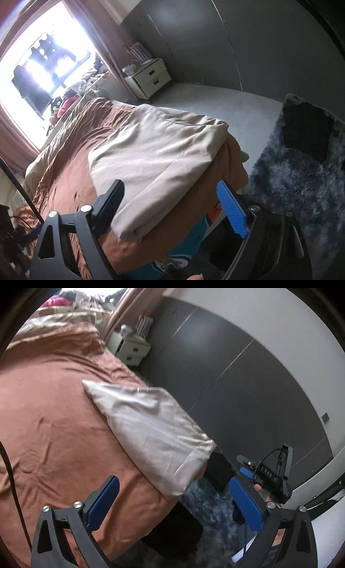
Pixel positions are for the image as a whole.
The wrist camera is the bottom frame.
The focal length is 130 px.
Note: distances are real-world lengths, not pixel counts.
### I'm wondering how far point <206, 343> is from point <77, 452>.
133 centimeters

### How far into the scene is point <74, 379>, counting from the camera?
34 centimeters

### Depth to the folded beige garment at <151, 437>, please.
33 centimeters

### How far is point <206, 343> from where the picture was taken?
102 centimeters

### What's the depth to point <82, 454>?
24 centimeters

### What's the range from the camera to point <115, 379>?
46 centimeters

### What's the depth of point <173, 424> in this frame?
44 centimeters

